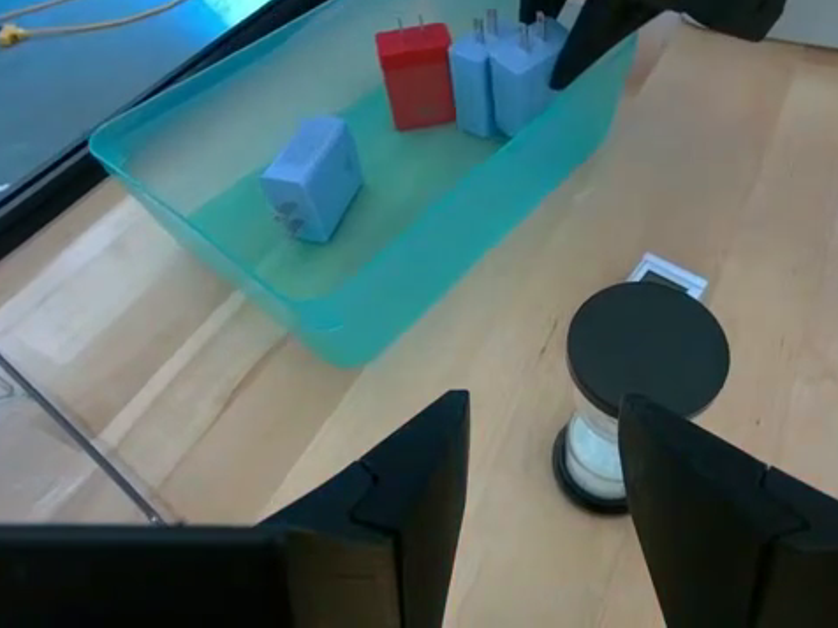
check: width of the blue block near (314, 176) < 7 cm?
Yes.
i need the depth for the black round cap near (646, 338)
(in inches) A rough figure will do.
Around 7 in.
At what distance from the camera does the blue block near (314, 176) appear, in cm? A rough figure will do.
Around 30 cm.
